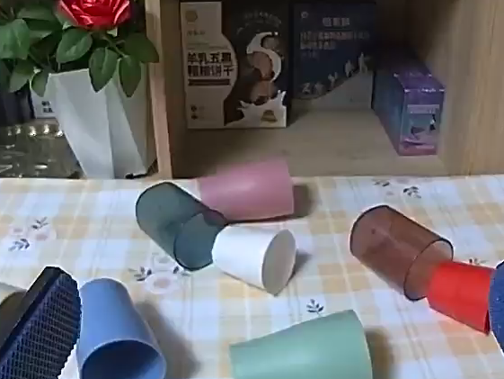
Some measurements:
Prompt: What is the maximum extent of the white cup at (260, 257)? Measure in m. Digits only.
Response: 0.083

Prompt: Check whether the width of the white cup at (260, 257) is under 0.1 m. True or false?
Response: True.

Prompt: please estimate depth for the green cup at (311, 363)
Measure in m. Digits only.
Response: 0.391

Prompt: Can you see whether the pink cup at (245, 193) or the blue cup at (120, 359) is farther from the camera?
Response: pink cup

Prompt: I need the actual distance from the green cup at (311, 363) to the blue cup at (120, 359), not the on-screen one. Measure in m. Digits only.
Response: 0.166

